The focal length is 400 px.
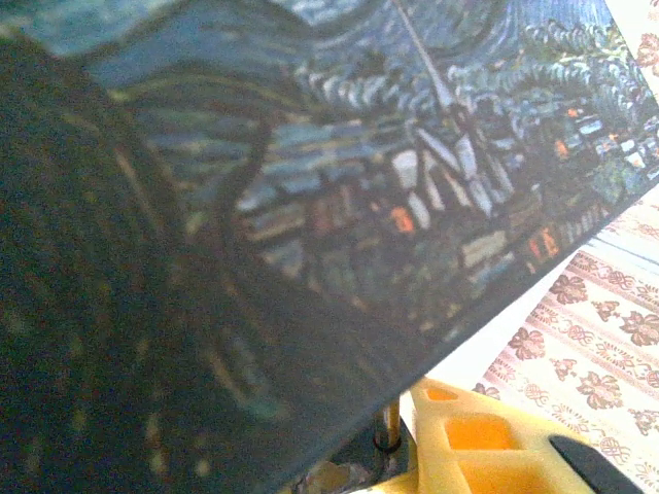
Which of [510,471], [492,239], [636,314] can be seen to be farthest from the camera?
[636,314]

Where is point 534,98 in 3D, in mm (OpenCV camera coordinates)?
(43, -32, 84)

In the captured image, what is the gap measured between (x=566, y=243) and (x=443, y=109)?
3.6 centimetres

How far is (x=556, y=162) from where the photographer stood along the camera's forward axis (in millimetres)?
82

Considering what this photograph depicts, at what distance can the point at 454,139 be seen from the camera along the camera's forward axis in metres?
0.08

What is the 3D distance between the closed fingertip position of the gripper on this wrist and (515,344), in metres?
0.80

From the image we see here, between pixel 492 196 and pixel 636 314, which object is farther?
pixel 636 314

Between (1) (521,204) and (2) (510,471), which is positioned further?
(1) (521,204)

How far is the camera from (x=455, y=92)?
0.08m

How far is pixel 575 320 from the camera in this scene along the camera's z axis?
769mm

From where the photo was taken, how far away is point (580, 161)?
0.08m

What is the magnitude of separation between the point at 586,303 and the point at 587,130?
2.729ft

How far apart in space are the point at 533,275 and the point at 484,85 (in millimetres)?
40

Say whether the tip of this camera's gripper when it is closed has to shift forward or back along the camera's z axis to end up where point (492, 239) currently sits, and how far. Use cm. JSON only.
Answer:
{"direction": "back", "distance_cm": 1.8}

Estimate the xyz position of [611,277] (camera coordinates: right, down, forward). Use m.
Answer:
(0.549, 0.059, 0.783)

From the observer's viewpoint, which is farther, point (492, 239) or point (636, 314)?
point (636, 314)

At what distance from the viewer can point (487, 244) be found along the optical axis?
76 mm

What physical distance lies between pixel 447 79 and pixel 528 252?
0.04 m

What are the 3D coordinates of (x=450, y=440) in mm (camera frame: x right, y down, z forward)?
(19, 31, 64)

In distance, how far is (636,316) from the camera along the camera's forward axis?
73.3 cm

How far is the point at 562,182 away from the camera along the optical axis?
81 millimetres

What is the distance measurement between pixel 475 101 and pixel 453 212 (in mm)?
25

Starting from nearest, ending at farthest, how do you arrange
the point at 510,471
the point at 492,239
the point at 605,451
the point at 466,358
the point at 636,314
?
the point at 510,471 → the point at 492,239 → the point at 466,358 → the point at 605,451 → the point at 636,314

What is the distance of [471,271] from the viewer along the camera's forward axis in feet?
0.24

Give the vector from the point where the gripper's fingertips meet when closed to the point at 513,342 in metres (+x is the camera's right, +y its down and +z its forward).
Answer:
(0.357, 0.154, 0.701)

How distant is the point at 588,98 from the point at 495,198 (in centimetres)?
3.5

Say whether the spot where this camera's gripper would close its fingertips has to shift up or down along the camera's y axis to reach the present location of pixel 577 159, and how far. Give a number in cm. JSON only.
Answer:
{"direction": "up", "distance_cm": 5.3}
